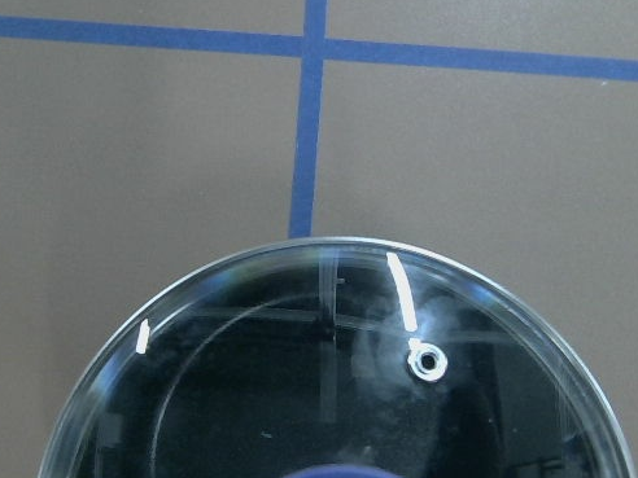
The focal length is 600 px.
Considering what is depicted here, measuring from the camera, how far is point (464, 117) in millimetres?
281

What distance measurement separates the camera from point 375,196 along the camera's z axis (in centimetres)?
27.6

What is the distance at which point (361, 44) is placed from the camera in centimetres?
28.4

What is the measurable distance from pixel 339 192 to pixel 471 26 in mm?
100

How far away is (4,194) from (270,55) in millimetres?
137

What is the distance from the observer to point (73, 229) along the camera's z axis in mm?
272

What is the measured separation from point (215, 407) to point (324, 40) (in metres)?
0.172

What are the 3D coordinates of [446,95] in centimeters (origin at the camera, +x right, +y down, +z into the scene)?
(5.9, -6.6, 28.2)

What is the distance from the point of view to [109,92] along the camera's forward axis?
279 mm

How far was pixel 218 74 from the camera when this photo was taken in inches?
11.07

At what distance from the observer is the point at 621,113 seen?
0.282m

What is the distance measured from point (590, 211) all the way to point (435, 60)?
0.327ft

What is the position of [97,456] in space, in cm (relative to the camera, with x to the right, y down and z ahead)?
(-8.5, 8.3, 22.6)

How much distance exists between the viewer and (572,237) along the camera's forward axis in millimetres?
275
